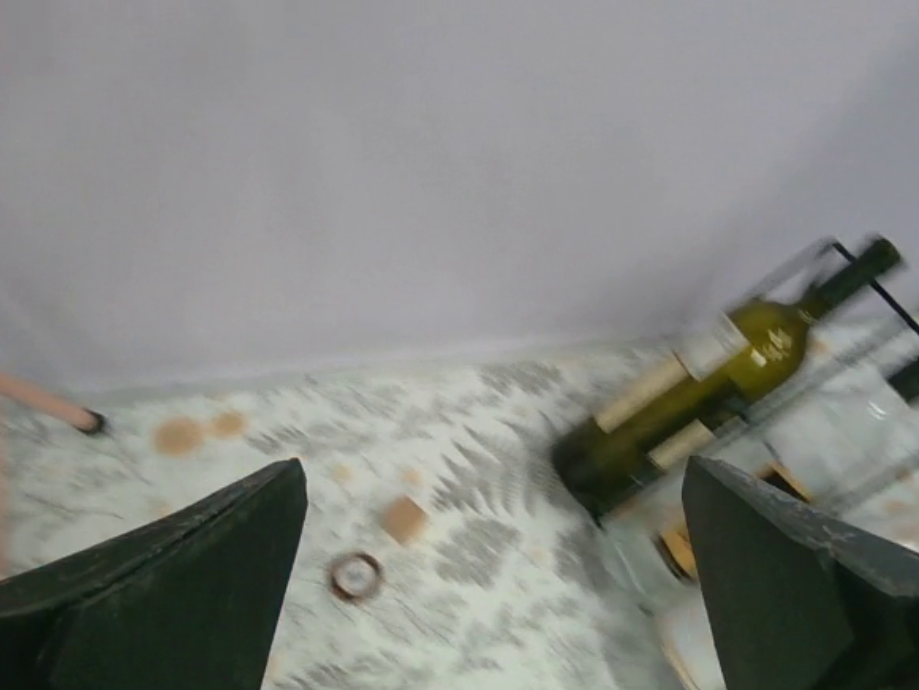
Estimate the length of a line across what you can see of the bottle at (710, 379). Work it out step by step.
Actual span ≈ 29.0 cm
Endpoints: (570, 490), (887, 240)
Span in the image = √((887 − 570)² + (490 − 240)²) = 404 px
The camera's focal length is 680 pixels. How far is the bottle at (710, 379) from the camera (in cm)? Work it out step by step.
Depth = focal length × actual span ÷ span in the image = 680 × 29.0 ÷ 404 = 48.8 cm
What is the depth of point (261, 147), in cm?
44.1
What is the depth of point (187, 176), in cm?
44.3
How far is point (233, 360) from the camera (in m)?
0.59
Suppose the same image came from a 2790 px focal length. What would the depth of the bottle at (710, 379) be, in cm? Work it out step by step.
Depth = focal length × actual span ÷ span in the image = 2790 × 29.0 ÷ 404 = 200.3 cm
